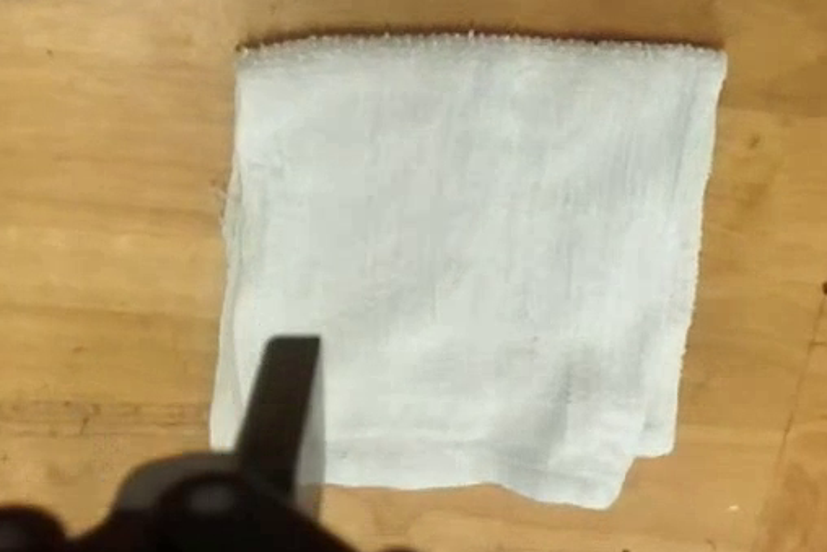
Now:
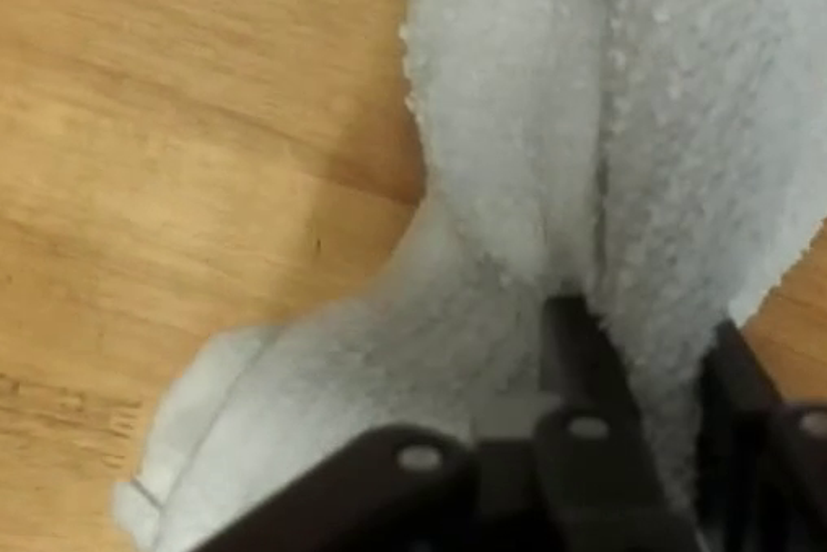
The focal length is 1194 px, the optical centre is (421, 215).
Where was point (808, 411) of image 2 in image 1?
on the gripper
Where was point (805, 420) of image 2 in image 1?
on the gripper
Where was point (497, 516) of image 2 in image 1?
on the gripper
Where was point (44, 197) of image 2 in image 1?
[130, 293]
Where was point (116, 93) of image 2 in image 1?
[162, 221]
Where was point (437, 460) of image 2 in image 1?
on the gripper
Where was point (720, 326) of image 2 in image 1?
on the gripper
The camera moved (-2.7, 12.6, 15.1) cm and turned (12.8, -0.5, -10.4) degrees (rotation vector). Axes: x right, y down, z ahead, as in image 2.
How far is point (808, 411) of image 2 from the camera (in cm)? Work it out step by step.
Match in image 1: it moves with the camera, so can't triangulate
Depth ≈ 13.1 cm
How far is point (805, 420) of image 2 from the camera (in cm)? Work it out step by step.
Match in image 1: it moves with the camera, so can't triangulate
Depth ≈ 12.9 cm
